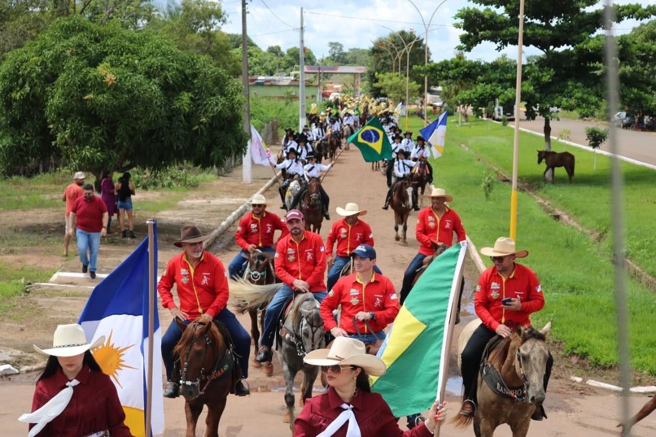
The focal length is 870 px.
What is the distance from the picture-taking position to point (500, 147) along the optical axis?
51438 millimetres

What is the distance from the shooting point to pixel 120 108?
20.7 m

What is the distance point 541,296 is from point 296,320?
110 inches

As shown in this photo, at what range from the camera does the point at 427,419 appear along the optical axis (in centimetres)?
533

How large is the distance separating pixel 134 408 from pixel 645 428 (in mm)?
6141

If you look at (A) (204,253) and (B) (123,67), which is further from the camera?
(B) (123,67)

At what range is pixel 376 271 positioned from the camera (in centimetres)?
1083

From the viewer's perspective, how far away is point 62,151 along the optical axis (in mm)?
20875

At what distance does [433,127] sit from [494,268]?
1910 cm

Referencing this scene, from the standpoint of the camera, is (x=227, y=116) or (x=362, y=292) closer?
(x=362, y=292)

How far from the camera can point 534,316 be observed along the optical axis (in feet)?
47.0

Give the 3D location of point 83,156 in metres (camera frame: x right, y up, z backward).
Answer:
(-5.74, 1.44, -20.33)

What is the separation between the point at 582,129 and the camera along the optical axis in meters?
65.9

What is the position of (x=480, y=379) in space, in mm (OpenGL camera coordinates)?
(1505, -1588, -8523)

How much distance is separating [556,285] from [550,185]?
17.2 meters

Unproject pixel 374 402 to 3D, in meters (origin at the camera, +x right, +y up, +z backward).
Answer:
(0.28, -1.12, -5.28)

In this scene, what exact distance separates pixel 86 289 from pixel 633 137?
151ft

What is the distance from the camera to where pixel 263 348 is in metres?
11.3

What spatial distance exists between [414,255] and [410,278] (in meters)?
7.87

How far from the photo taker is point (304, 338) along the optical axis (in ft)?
32.0

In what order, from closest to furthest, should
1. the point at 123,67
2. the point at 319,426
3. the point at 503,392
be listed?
the point at 319,426 < the point at 503,392 < the point at 123,67

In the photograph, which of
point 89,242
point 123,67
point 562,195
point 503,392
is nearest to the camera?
point 503,392
